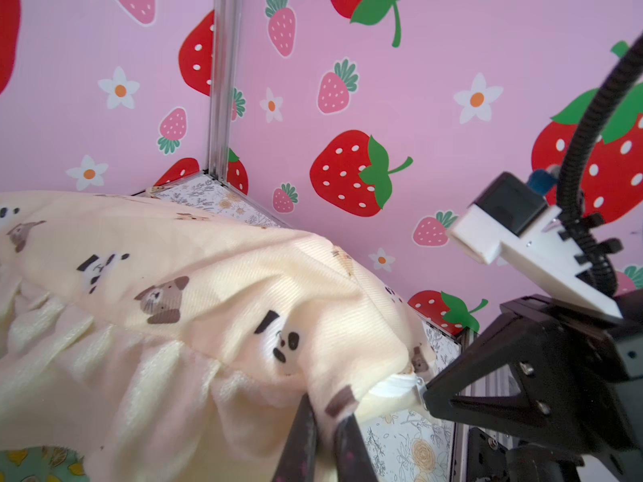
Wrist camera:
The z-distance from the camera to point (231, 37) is 0.529 metres.
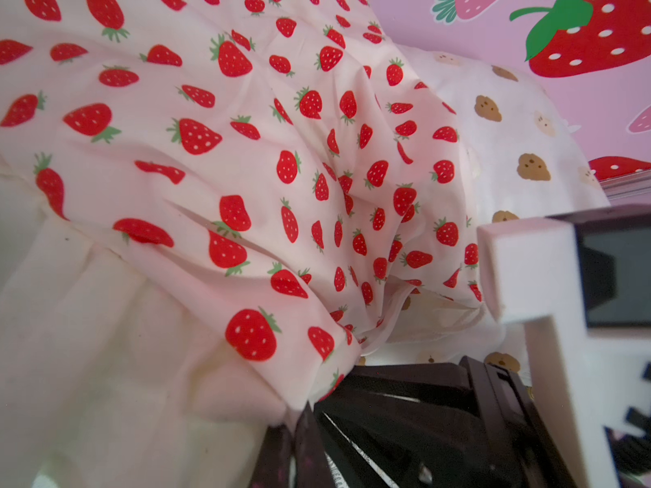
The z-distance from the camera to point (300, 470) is 0.062 metres.
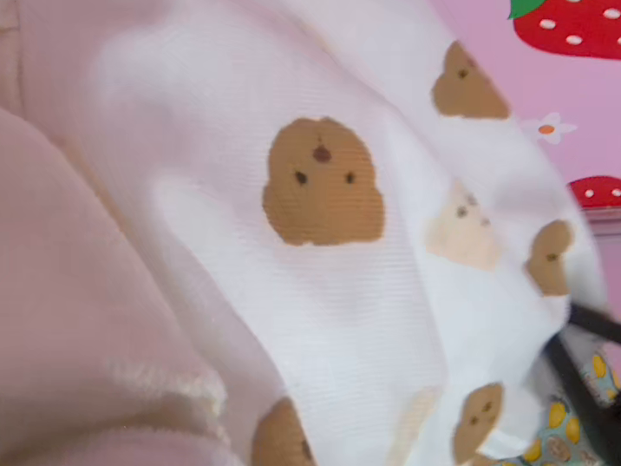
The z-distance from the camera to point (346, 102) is 0.208 metres.
